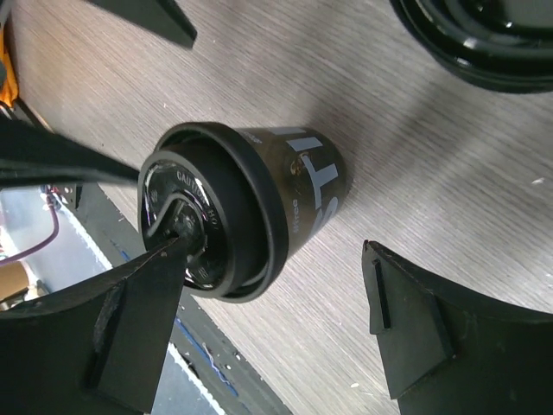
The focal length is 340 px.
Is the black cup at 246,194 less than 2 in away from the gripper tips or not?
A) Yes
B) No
A)
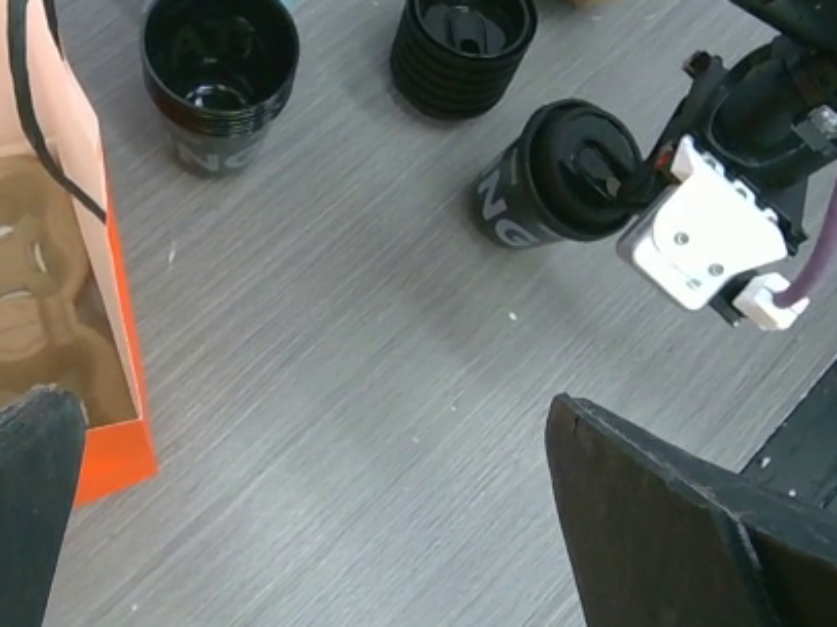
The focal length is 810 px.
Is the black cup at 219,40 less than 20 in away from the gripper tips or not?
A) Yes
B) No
A)
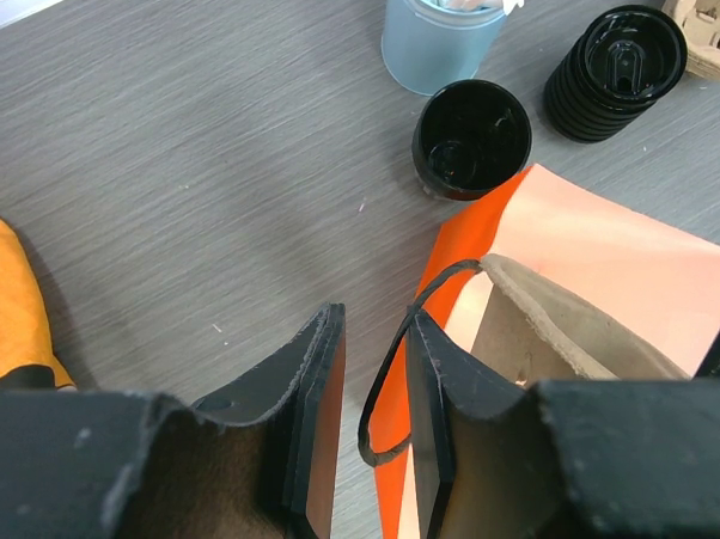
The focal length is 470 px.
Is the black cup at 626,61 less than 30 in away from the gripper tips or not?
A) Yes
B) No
A)
